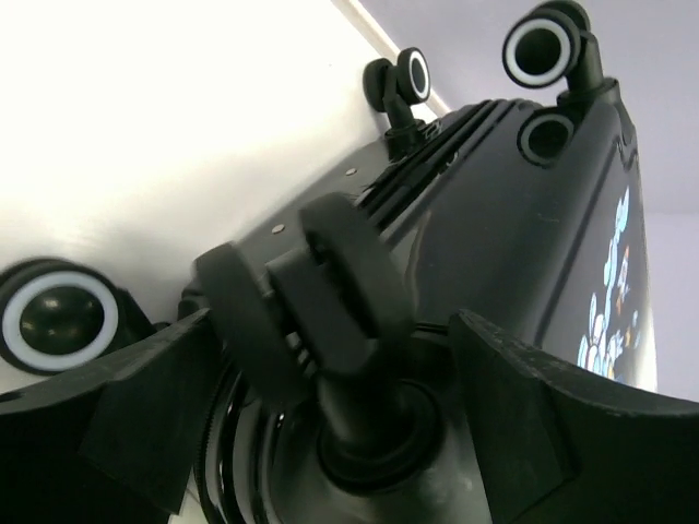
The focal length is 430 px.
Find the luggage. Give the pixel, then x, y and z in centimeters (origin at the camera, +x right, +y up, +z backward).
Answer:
(514, 252), at (7.8, 0.7, -20.3)

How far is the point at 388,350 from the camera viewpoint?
12.0cm

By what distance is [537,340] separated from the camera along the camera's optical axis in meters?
0.178

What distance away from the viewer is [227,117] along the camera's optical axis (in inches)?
12.70

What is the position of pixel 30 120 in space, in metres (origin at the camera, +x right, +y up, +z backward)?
(-0.172, 0.079, -0.225)

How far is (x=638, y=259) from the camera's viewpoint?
1.162ft

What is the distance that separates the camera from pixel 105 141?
0.837 ft

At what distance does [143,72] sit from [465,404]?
0.271m

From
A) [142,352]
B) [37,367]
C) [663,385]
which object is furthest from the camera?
[663,385]

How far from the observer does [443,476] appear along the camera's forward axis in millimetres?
129

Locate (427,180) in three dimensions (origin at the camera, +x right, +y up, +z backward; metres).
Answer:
(0.050, 0.058, -0.283)

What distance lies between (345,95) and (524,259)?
295 mm

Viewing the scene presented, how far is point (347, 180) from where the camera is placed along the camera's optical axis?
0.359 metres

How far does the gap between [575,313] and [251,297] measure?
17.2cm

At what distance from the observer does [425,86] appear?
1.454 feet

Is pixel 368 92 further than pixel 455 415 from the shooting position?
Yes

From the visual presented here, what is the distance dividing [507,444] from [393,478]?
0.153ft

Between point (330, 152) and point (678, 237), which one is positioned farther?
point (678, 237)
